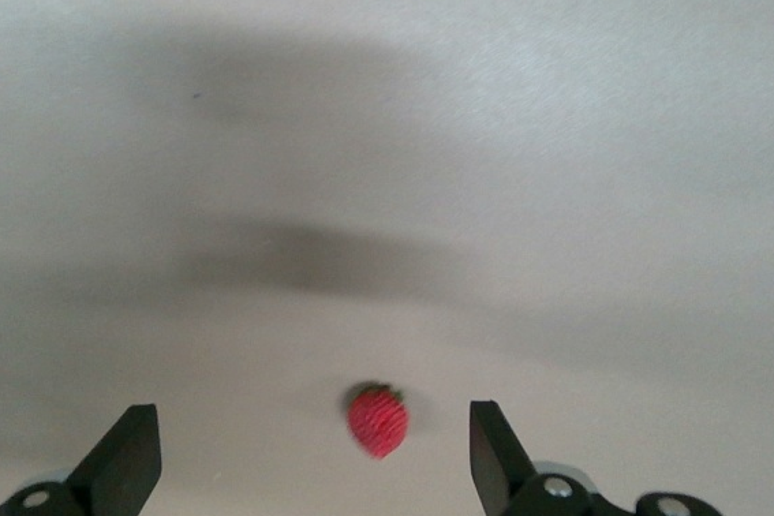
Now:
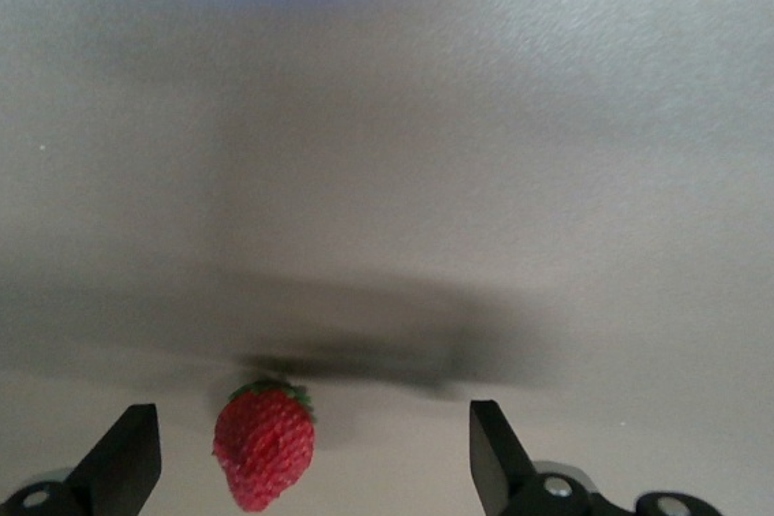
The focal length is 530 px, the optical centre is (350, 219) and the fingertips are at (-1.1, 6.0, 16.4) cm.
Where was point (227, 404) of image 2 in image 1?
[353, 402]
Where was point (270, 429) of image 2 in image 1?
[381, 416]
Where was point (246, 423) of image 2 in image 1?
[367, 413]
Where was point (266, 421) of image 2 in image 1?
[378, 411]
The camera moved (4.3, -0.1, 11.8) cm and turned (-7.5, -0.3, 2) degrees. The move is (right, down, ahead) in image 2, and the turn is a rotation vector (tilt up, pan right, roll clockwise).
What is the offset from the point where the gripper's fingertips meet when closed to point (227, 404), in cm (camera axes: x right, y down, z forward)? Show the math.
Match in image 1: (353, 402)
Lens distortion: small
Corrected for the turn = (353, 402) rotated by (7.5, 0.3, -2) degrees = (361, 327)
Shift in x = 361 - 227 = 134 px
Pixels from centre = 361 - 350 = 11 px
Depth = (focal length * move right - pixels from centre * move ahead) / shift = (530 * 4.3 - 11 * 11.8) / 134 = (2279 - 129.8) / 134 = 2149.2 / 134 = 16.0 cm
Right of the camera = (x - centre x) * depth / focal length = (227 - 350) * 16.0 / 530 = -3.7 cm
Down from the camera = (y - centre y) * depth / focal length = (404 - 219) * 16.0 / 530 = 5.6 cm
Offset = (right, down, depth) - fingertips = (-3.7, 5.6, 16.0) - (-1.1, 6.0, 16.4) = (-2.6, -0.4, -0.4) cm
Between the fingers? maybe
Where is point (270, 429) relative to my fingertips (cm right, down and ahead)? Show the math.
Match in image 1: (381, 416)
Lens distortion: small
Corrected for the turn = (381, 416) rotated by (7.5, 0.3, -2) degrees = (388, 339)
Shift in x = 388 - 270 = 118 px
Pixels from centre = 388 - 350 = 38 px
Depth = (focal length * move right - pixels from centre * move ahead) / shift = (530 * 4.3 - 38 * 11.8) / 118 = (2279 - 448.4) / 118 = 1830.6 / 118 = 15.5 cm
Right of the camera = (x - centre x) * depth / focal length = (270 - 350) * 15.5 / 530 = -2.3 cm
Down from the camera = (y - centre y) * depth / focal length = (429 - 219) * 15.5 / 530 = 6.1 cm
Offset = (right, down, depth) - fingertips = (-2.3, 6.1, 15.5) - (-1.1, 6.0, 16.4) = (-1.2, 0.1, -0.9) cm
Between the fingers? yes
